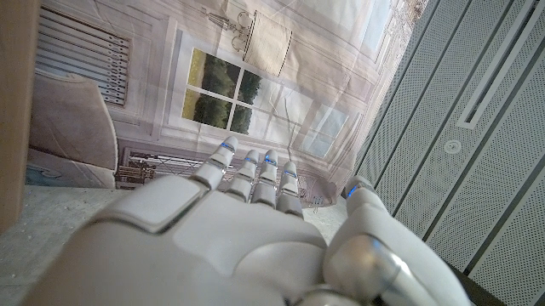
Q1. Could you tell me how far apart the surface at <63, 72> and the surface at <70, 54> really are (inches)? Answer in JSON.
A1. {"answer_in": 1.5}

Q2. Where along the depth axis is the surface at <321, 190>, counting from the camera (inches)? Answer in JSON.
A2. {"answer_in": 30.8}

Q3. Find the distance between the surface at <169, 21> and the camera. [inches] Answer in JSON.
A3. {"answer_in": 16.7}

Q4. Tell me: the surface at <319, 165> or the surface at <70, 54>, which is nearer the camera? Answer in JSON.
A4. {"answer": "surface at <70, 54>"}

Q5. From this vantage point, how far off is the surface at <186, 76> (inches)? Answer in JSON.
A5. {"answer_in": 18.6}

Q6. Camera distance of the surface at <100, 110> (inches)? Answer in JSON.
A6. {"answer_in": 16.9}

